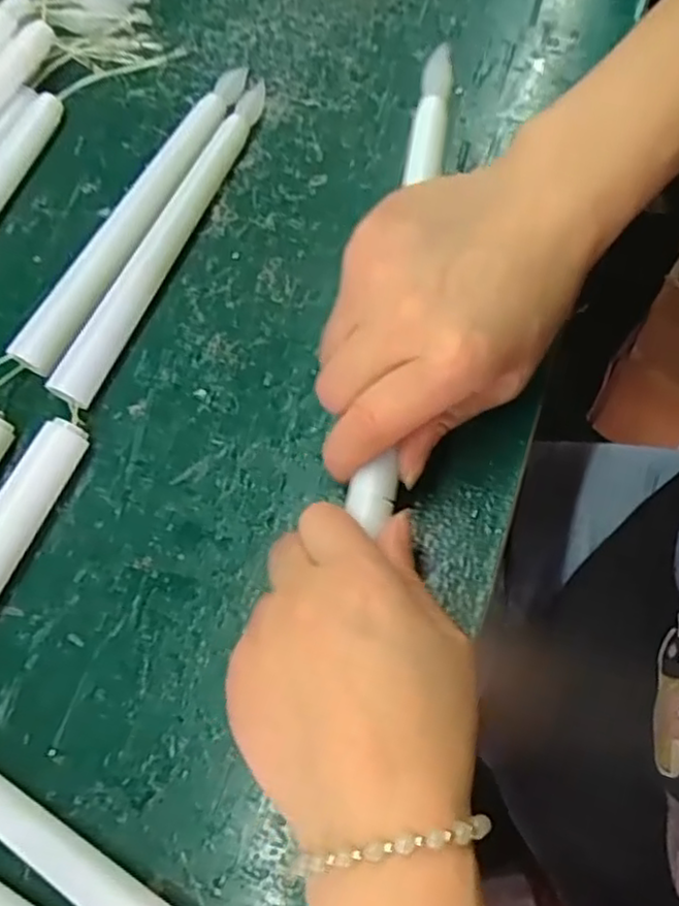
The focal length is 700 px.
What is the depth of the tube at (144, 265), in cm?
30.4
